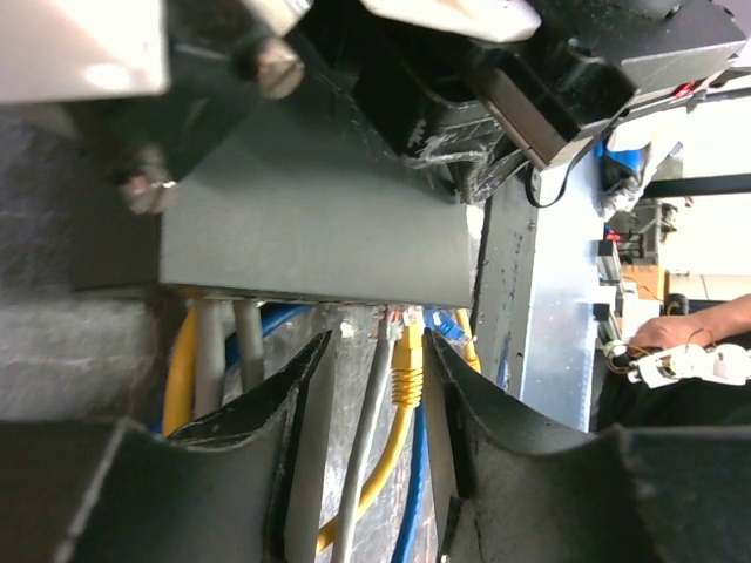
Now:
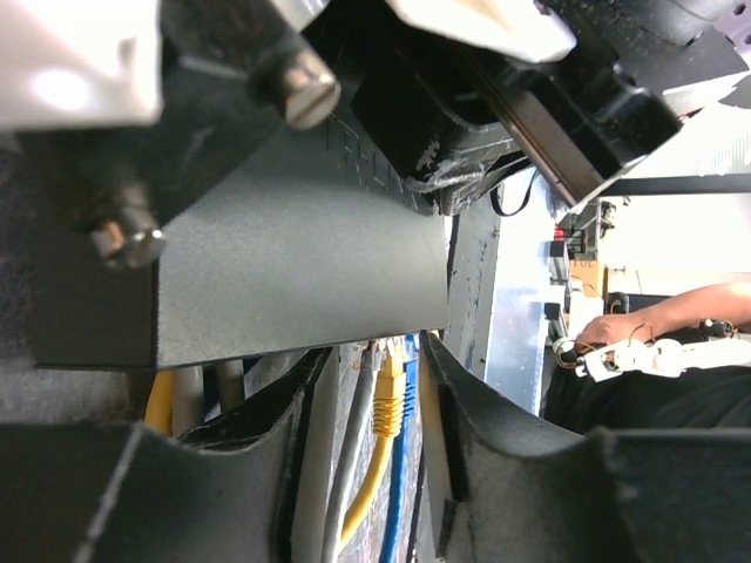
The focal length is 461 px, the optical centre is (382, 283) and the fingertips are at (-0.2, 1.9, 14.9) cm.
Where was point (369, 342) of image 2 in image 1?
[384, 312]
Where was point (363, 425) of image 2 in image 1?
[380, 392]
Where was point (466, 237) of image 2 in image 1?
[499, 229]
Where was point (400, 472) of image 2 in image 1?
[421, 444]
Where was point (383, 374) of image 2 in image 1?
[399, 345]
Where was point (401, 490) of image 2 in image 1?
[422, 463]
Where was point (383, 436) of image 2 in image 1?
[401, 407]
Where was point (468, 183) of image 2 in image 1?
[475, 165]
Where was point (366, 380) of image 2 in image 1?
[383, 350]
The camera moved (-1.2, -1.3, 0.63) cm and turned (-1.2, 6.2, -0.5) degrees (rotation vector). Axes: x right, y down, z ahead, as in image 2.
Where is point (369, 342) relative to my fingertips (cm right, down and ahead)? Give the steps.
In image 1: (384, 312)
Lens distortion: small
With the camera's turn undone = (384, 312) rotated by (1.2, -6.2, 0.5) degrees = (334, 302)
Parallax in y = 302 - 342 = -40 px
Pixels from centre = 302 - 283 = 19 px
Depth = (focal length × move down - pixels from centre × move ahead) / parallax = (461 × (-1.3) - 19 × 0.63) / (-40) = (-599.3 - 11.97) / (-40) = -611.27 / (-40) = 15.3 cm
Right of the camera = (x - centre x) × depth / focal length = (369 - 382) × 15.3 / 461 = -0.4 cm
Down from the camera = (y - centre y) × depth / focal length = (342 - 283) × 15.3 / 461 = 2.0 cm
From the fingertips = (right, down, depth) - fingertips = (-0.4, 2.0, 15.3) - (-0.2, 1.9, 14.9) = (-0.2, 0.1, 0.4) cm
Between the fingers? yes
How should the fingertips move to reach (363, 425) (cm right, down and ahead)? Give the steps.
In image 1: (380, 392)
Lens distortion: small
With the camera's turn undone = (380, 392) rotated by (1.2, -6.2, 0.5) degrees = (329, 382)
Parallax in y = 382 - 425 = -43 px
Pixels from centre = 382 - 283 = 99 px
Depth = (focal length × move down - pixels from centre × move ahead) / parallax = (461 × (-1.3) - 99 × 0.63) / (-43) = (-599.3 - 62.37) / (-43) = -661.67 / (-43) = 15.4 cm
Right of the camera = (x - centre x) × depth / focal length = (363 - 382) × 15.4 / 461 = -0.6 cm
Down from the camera = (y - centre y) × depth / focal length = (425 - 283) × 15.4 / 461 = 4.7 cm
From the fingertips = (right, down, depth) - fingertips = (-0.6, 4.7, 15.4) - (-0.2, 1.9, 14.9) = (-0.4, 2.8, 0.5) cm
Between the fingers? no
